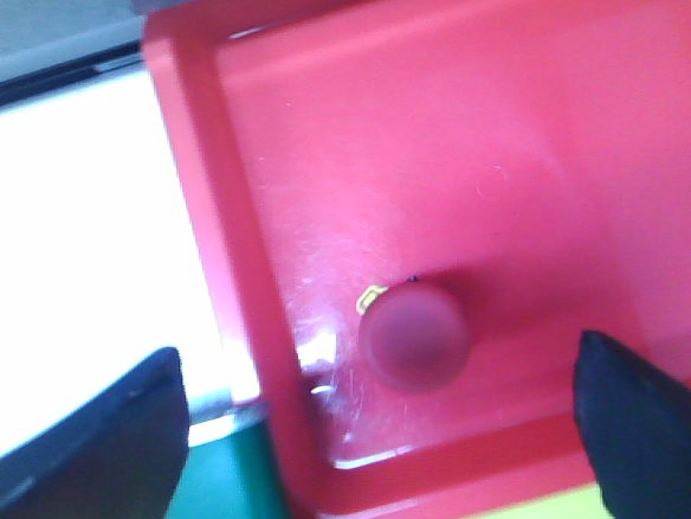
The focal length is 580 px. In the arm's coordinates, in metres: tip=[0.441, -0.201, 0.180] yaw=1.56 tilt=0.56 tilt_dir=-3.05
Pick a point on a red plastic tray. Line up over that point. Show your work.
Red plastic tray: at (522, 133)
Spot straight below the gripper: (403, 368)
Offset right in the picture ≈ 0.056 m
Offset up in the picture ≈ 0.104 m
Picture right, in the arm's axes = (cos(yaw), sin(yaw)) = (cos(1.56), sin(1.56)) = (0.011, 1.000)
Picture up, in the arm's axes = (-sin(yaw), cos(yaw)) = (-1.000, 0.011)
Move = offset right × picture right + offset up × picture up = 0.056 × (0.011, 1.000) + 0.104 × (-1.000, 0.011) = (-0.103, 0.057) m
Target = tip + move = (0.441, -0.201) + (-0.103, 0.057) = (0.338, -0.144) m
Distance to move = √((-0.103)² + 0.057²) = 0.118 m
Lined up to begin with (within 0.02 m)? 0.118 ≥ 0.02, so no
